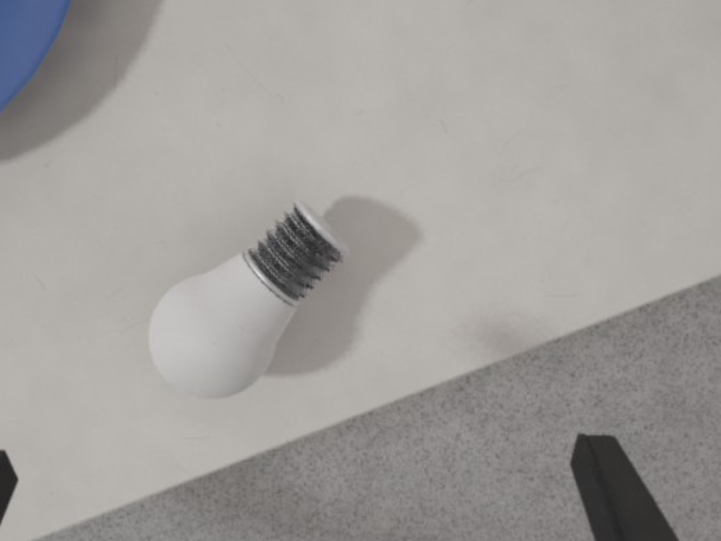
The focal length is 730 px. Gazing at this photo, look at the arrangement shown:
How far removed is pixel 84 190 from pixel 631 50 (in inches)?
7.71

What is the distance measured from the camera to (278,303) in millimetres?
234

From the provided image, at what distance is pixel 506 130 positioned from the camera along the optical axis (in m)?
0.26

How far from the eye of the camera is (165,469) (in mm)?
282

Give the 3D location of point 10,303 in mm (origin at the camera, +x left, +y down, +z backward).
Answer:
(124, 12, -256)

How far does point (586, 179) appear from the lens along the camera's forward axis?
272 millimetres

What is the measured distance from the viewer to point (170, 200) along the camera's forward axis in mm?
254

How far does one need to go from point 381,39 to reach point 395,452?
92.1 centimetres

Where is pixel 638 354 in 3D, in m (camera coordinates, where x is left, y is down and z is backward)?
(-0.417, 0.127, -1.108)

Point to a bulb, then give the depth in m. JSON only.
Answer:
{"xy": [241, 307], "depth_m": 0.230}

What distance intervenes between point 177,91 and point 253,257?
0.201ft

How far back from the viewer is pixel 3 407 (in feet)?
0.87

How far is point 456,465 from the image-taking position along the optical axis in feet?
3.67

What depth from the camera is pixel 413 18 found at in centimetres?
24.8

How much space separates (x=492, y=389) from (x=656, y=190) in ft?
2.77
